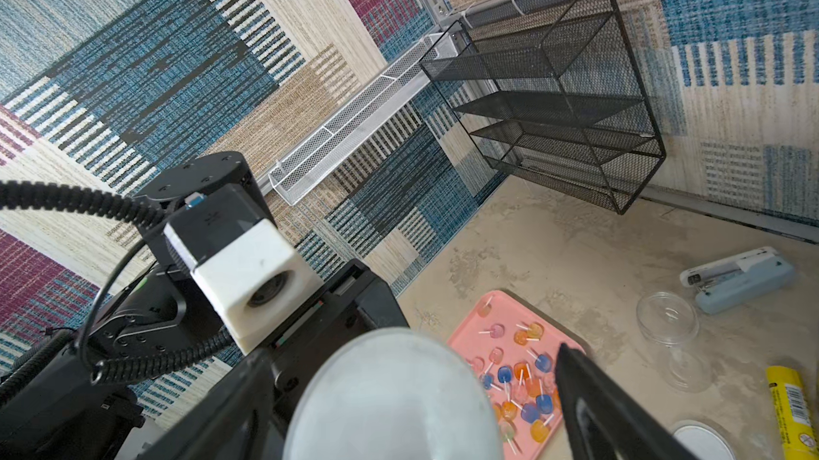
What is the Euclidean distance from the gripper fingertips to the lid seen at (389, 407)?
Approx. 1.4 cm.
